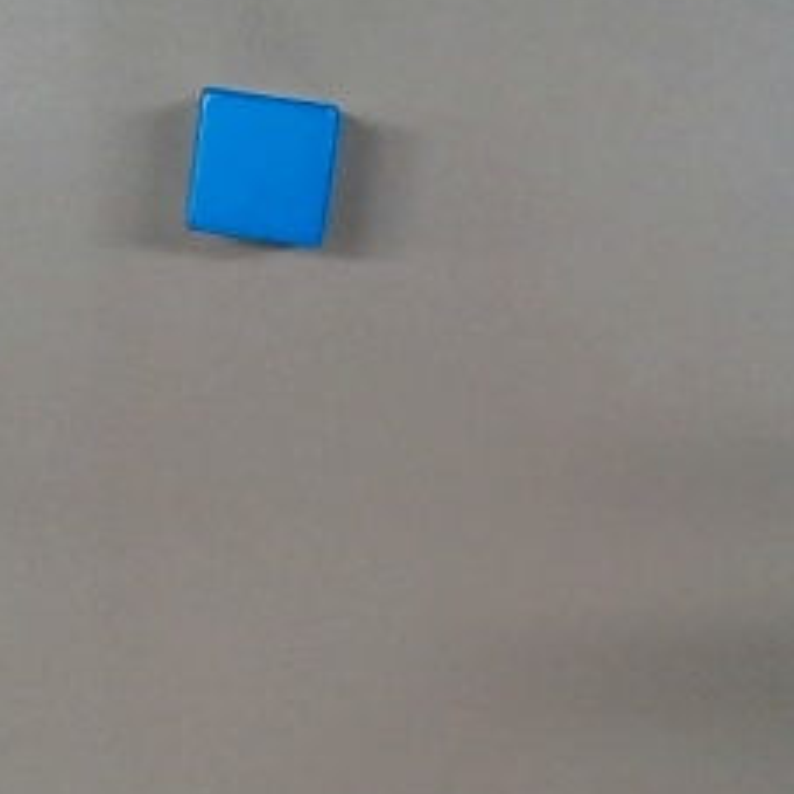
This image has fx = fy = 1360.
Does the blue block at (264, 159) measure less than 30 millimeters from side to side? True or false?
Answer: false
How far into the scene is the blue block at (264, 159), counting from the camera?
Answer: roughly 478 millimeters
